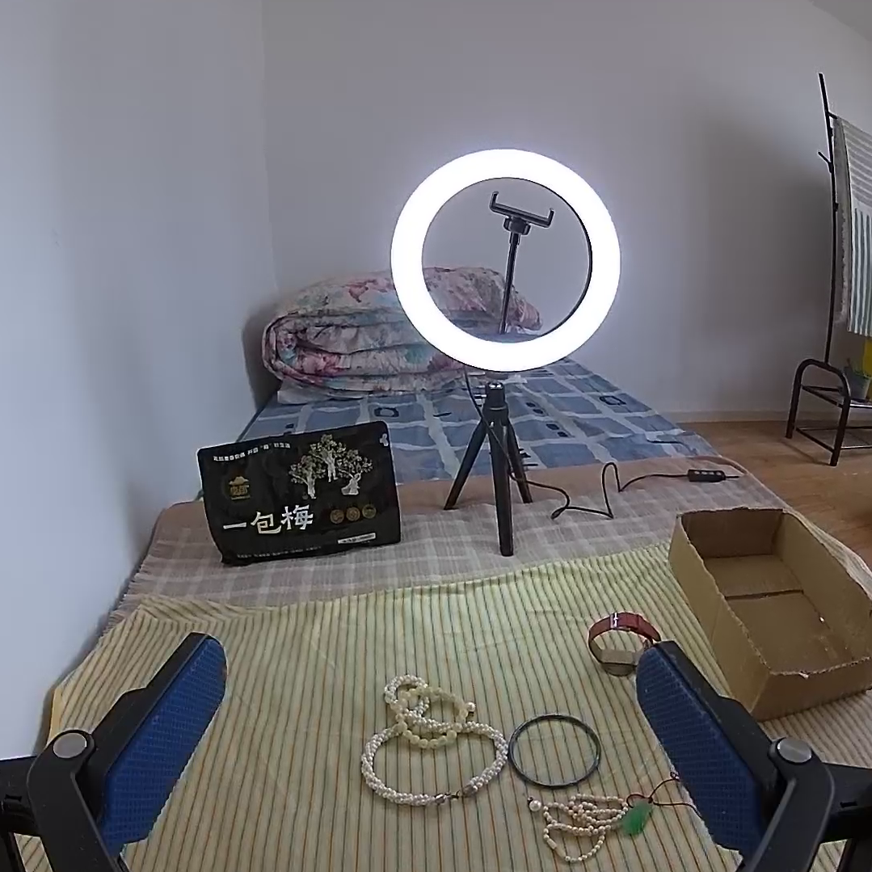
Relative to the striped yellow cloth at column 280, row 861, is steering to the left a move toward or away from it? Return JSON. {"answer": "toward"}
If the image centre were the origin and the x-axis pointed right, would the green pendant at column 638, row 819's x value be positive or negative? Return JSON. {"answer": "positive"}
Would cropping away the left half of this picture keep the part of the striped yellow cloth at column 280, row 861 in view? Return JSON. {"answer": "no"}
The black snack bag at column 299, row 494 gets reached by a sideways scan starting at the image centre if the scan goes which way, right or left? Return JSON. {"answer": "left"}
